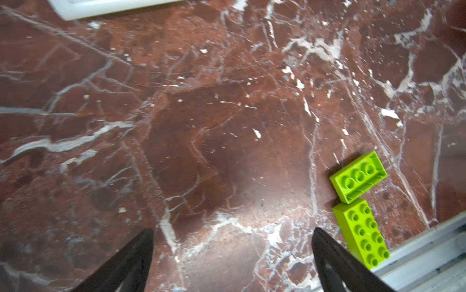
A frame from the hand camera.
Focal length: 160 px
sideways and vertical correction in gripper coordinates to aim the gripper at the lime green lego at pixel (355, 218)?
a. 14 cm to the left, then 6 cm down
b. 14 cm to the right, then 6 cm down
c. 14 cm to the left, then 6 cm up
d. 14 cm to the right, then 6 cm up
b. 14 cm to the right, then 6 cm down
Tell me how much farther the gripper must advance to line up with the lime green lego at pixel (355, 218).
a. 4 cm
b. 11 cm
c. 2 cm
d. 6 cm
d. 6 cm
